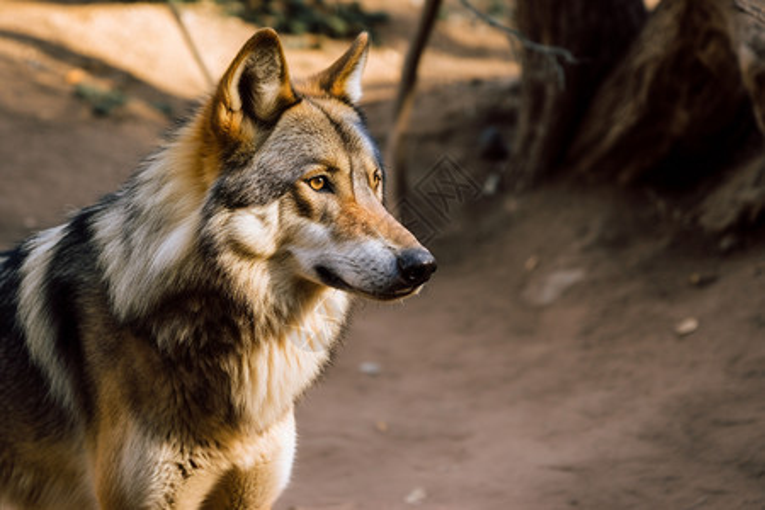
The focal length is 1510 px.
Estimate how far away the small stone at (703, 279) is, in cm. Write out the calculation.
Edges: (688, 278), (717, 280)
Actual span ≈ 21.5 cm
Apparent span = sqrt((717 - 688)^2 + (280 - 278)^2) = 29 px
Distance from the camera = focal length * actual span / apparent span = 1510 * 21.5 / 29 = 1119.5 cm
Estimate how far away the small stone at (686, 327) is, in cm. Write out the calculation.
Edges: (674, 331), (698, 321)
Actual span ≈ 18.5 cm
Apparent span = sqrt((698 - 674)^2 + (331 - 321)^2) = 26 px
Distance from the camera = focal length * actual span / apparent span = 1510 * 18.5 / 26 = 1074.4 cm
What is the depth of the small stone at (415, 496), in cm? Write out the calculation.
Edges: (406, 503), (424, 489)
Actual span ≈ 13.8 cm
Apparent span = sqrt((424 - 406)^2 + (503 - 489)^2) = 23 px
Distance from the camera = focal length * actual span / apparent span = 1510 * 13.8 / 23 = 906.0 cm
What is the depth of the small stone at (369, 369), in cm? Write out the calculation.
Edges: (358, 369), (381, 369)
Actual span ≈ 19.3 cm
Apparent span = 381 - 358 = 23 px
Distance from the camera = focal length * actual span / apparent span = 1510 * 19.3 / 23 = 1267.1 cm
